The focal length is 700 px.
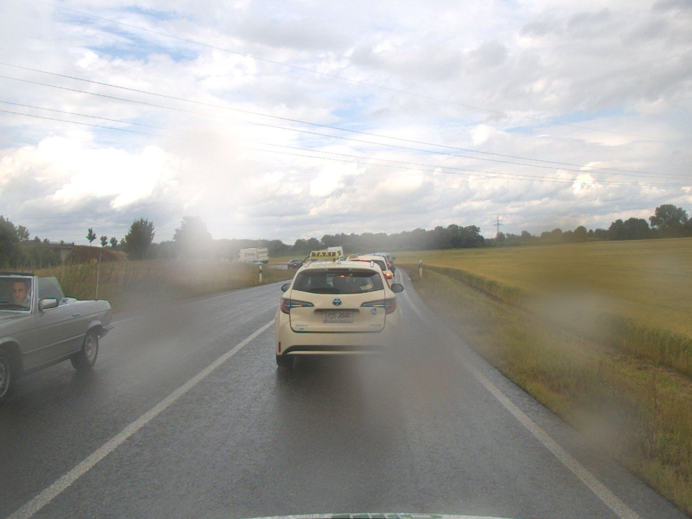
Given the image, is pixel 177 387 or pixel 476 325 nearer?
pixel 177 387

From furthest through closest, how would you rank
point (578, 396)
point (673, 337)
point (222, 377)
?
point (673, 337) → point (222, 377) → point (578, 396)

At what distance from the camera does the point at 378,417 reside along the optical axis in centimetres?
863

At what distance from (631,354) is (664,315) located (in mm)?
3778

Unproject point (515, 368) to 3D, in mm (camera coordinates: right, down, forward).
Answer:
(2355, 1444, 9715)

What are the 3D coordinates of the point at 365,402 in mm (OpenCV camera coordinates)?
(237, 1666, 8566)

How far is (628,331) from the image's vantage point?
1601 cm

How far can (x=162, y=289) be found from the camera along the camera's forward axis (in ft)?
109

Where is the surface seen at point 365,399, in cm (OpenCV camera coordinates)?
(21, 147, 767)

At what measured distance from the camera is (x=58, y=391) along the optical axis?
26.5 feet

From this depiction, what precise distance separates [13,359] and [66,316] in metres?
1.19

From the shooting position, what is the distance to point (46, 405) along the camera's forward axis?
7349 millimetres

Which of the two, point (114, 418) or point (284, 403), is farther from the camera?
point (284, 403)

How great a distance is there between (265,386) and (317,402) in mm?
665

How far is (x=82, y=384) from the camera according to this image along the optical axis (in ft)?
27.9

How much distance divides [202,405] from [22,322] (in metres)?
2.26

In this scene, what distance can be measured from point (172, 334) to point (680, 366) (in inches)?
390

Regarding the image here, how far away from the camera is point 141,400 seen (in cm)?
750

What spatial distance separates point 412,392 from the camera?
8.09 m

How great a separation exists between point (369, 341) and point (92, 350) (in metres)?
3.84

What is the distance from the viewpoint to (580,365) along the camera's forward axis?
31.8 feet

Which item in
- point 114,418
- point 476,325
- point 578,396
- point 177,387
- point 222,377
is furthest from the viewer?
point 476,325

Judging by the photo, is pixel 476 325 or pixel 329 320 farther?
pixel 476 325
